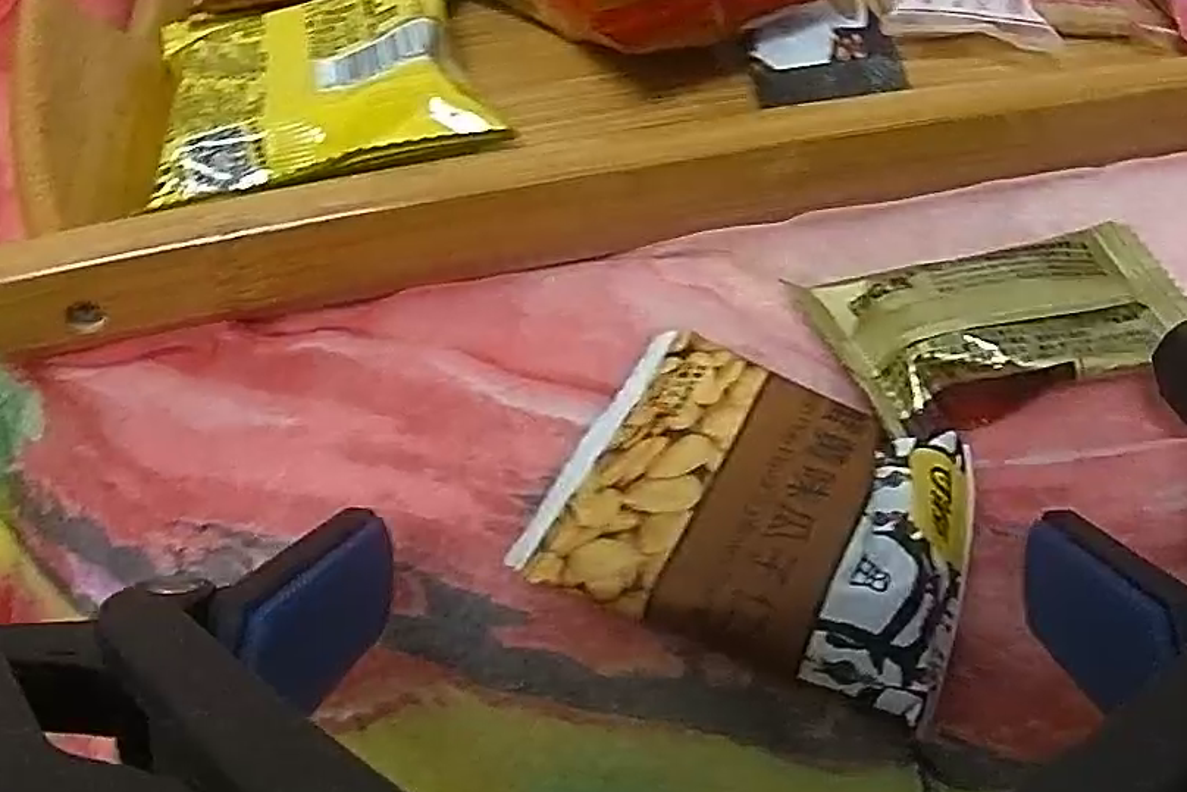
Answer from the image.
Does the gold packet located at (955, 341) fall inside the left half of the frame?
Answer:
no
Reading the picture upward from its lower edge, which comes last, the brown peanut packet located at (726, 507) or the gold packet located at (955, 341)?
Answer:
the gold packet
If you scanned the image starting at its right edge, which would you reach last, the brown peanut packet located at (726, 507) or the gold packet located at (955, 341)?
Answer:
the brown peanut packet
